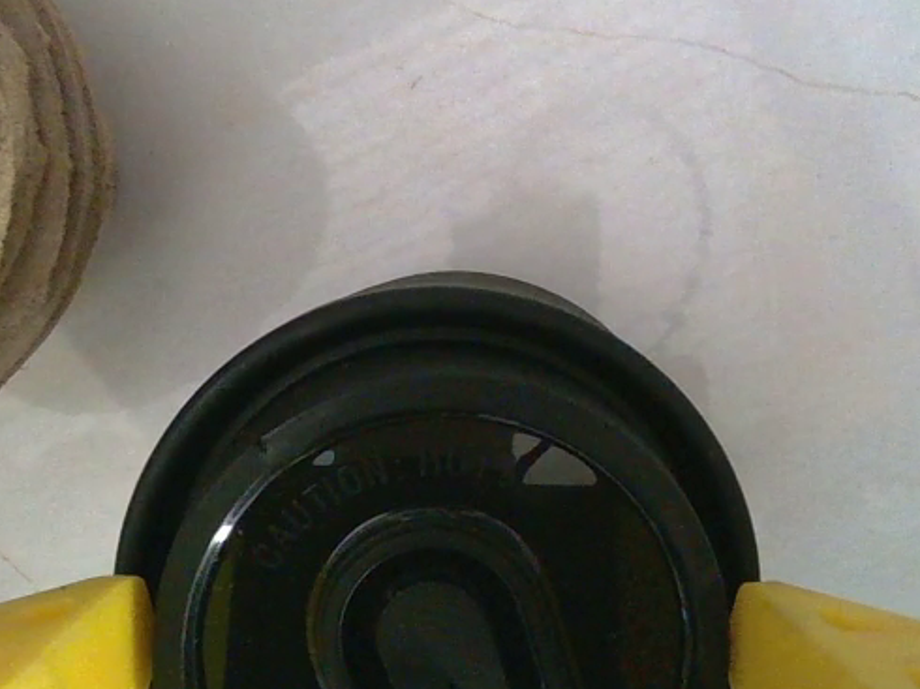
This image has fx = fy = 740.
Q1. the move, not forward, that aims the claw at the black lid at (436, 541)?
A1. 0.0 inches left and 0.6 inches up

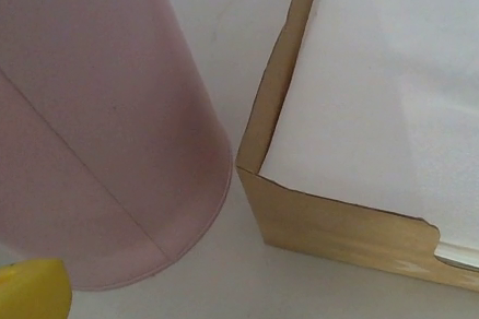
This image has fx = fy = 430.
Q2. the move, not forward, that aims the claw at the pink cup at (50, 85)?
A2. 2.1 inches left and 1.4 inches up

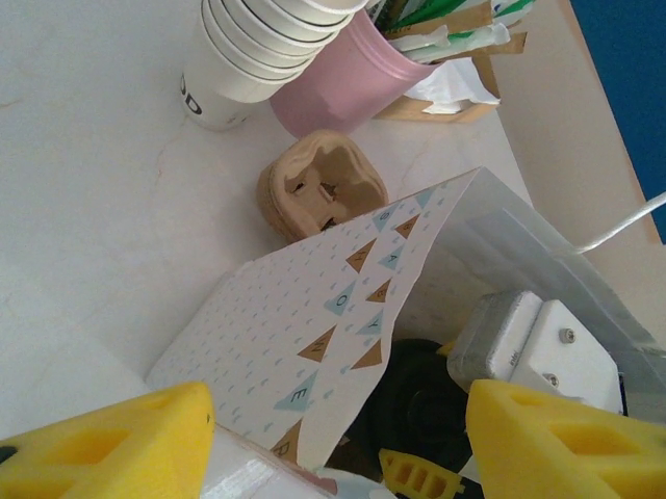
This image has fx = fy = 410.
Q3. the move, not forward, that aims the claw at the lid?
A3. 2.1 inches right and 4.5 inches down

